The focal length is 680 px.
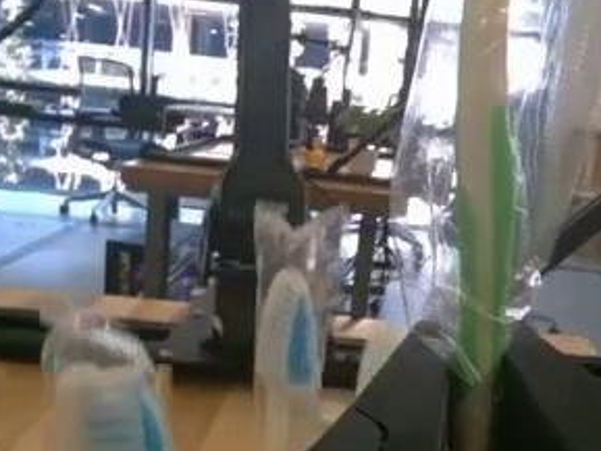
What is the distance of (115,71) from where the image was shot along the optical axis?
4.22m

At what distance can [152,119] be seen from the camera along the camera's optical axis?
3814mm

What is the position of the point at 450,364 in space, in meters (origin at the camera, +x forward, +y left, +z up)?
(0.086, -0.020, -0.018)

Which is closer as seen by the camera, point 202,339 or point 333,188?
point 202,339

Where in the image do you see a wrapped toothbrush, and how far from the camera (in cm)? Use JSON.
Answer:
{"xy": [485, 194], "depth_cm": 8.9}

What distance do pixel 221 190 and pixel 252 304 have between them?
9.8 cm

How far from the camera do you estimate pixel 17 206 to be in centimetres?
448.1

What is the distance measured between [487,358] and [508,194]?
22mm

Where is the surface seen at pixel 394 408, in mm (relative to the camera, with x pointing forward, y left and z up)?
(74, -10, -20)

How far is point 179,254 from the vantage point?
2112 mm

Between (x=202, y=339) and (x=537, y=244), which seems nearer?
(x=537, y=244)

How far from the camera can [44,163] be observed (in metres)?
4.35

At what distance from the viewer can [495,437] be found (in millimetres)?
86

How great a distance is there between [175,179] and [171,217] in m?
0.17

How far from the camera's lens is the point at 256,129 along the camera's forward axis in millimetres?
552

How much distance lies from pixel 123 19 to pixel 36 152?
960mm

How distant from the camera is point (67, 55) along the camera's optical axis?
425.8 centimetres
